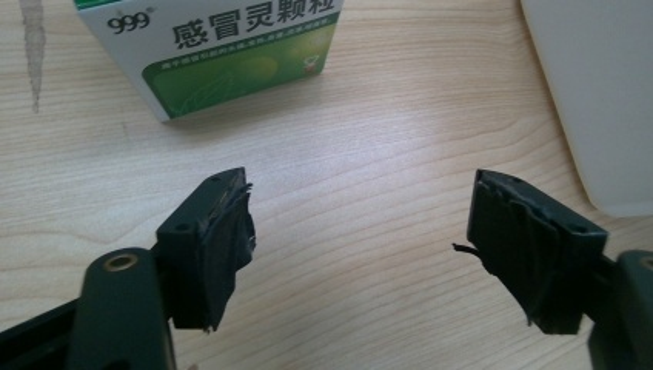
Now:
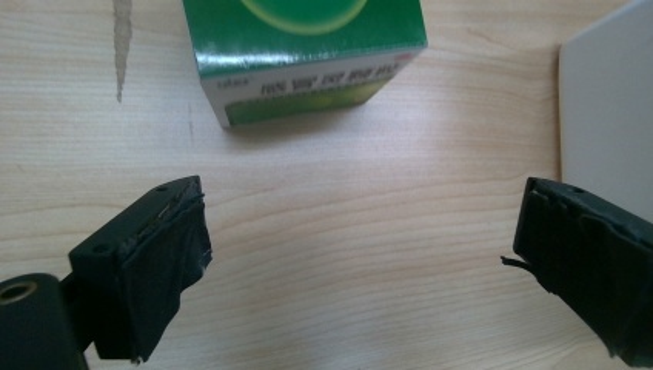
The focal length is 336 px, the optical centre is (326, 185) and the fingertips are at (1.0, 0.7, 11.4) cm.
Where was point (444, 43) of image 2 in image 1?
[393, 2]
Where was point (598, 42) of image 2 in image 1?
out of view
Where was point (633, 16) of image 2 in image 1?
out of view
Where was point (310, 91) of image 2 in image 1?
[241, 42]
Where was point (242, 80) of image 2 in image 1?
[141, 18]
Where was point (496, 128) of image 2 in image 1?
[472, 78]
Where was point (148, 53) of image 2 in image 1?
[67, 57]
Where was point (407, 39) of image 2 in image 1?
out of view
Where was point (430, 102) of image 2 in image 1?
[393, 62]
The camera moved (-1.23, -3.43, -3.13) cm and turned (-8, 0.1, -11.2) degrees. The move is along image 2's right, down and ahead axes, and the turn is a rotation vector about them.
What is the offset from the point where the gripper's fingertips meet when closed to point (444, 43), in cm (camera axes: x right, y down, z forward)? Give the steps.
Match in image 1: (393, 2)
Lens distortion: small
Corrected for the turn = (393, 2) rotated by (8, -0.1, 11.2) degrees = (441, -45)
Shift in y = -45 - 43 = -88 px
Pixels from centre = -45 - 185 = -230 px
Depth = (focal length * move down - pixels from centre * move ahead) / shift = (336 * (-3.43) - (-230) * (-3.13)) / (-88) = (-1152.48 - 719.9) / (-88) = -1872.38 / (-88) = 21.3 cm
Right of the camera = (x - centre x) * depth / focal length = (444 - 326) * 21.3 / 336 = 7.5 cm
Down from the camera = (y - centre y) * depth / focal length = (43 - 185) * 21.3 / 336 = -9.0 cm
From the fingertips = (right, down, depth) - fingertips = (7.5, -9.0, 21.3) - (1.0, 0.7, 11.4) = (6.5, -9.7, 9.9) cm
Between the fingers? no
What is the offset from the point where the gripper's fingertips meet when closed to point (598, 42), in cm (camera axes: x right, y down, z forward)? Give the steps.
Match in image 1: out of view, so can't triangulate
Depth ≈ 19.8 cm
Right of the camera ≈ 16.2 cm
Down from the camera ≈ -8.5 cm
From the fingertips = (right, down, depth) - fingertips = (16.2, -8.5, 19.8) - (1.0, 0.7, 11.4) = (15.2, -9.2, 8.4) cm
Between the fingers? no
